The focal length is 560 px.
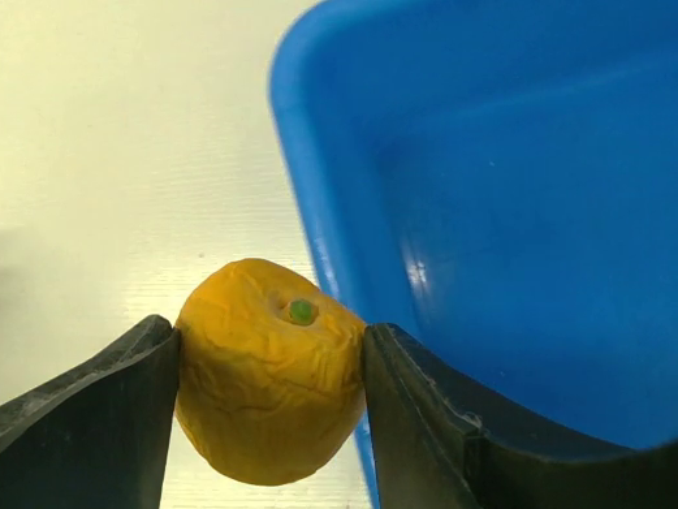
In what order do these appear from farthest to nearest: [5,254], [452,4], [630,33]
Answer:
[5,254] → [630,33] → [452,4]

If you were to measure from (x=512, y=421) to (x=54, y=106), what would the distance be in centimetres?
44.4

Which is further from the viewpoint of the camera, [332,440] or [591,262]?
[591,262]

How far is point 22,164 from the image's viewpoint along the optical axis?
0.418 meters

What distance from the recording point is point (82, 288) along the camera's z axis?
39.7 cm

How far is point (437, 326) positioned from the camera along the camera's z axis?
1.180 feet

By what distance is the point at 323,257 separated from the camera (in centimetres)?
25.0

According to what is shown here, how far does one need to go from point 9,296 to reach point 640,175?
44.1cm

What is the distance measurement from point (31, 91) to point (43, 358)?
21.2 centimetres

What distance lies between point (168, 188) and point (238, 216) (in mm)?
59

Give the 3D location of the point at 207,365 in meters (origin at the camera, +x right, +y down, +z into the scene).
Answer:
(-0.032, 0.027, 0.132)

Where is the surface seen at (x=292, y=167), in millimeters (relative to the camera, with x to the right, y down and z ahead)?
(-22, -40, 260)

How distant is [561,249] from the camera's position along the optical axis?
35.6 centimetres

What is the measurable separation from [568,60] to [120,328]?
340 mm

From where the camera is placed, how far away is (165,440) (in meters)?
0.126

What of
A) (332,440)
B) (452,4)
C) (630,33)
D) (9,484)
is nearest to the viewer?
(9,484)

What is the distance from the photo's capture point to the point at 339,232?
252 mm

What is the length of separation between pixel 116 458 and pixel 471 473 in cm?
5.5

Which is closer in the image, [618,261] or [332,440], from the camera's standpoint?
[332,440]

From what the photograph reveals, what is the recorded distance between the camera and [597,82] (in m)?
0.366

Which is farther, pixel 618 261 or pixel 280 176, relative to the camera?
pixel 280 176

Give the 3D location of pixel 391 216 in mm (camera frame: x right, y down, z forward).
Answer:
(33, -24, 371)

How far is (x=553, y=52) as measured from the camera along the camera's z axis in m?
0.337
